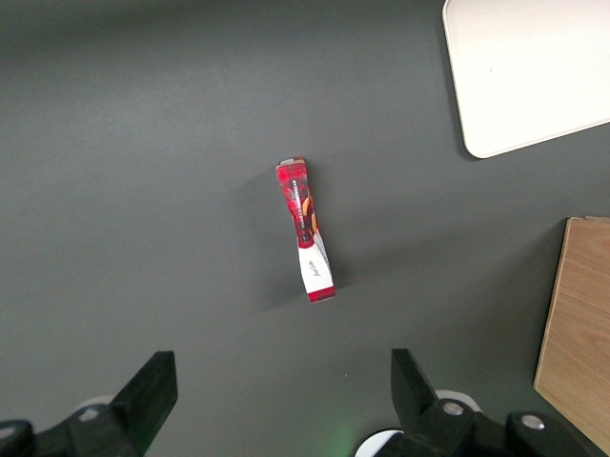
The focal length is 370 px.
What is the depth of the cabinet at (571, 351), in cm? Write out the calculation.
True span ≈ 37.3 cm
Opposite edges: (571, 218), (571, 423)
Span in the image = 423 − 218 = 205 px
Distance from the camera = focal length × true span / span in the image = 370 × 37.3 / 205 = 67.3 cm
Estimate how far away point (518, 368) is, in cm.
74.5
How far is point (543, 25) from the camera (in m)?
0.583
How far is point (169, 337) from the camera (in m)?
0.666
